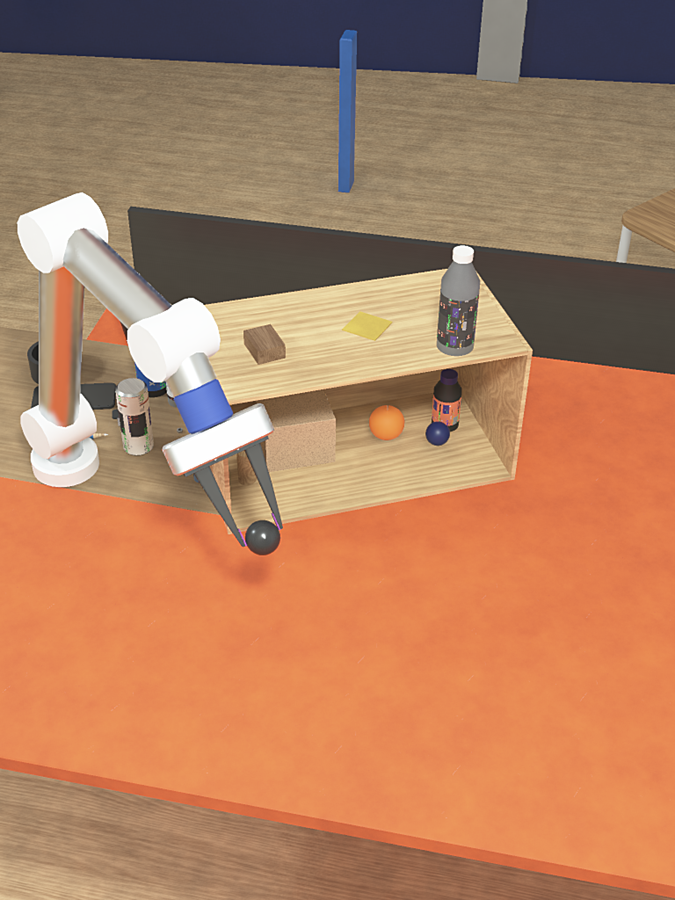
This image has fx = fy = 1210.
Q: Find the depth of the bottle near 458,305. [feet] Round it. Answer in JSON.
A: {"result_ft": 6}
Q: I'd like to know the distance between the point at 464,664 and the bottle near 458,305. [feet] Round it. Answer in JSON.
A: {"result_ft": 2}
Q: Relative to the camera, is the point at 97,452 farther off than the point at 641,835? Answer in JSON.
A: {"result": true}
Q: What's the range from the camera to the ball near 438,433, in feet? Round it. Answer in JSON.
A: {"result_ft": 7}
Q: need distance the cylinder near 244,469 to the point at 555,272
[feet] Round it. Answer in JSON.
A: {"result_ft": 3}
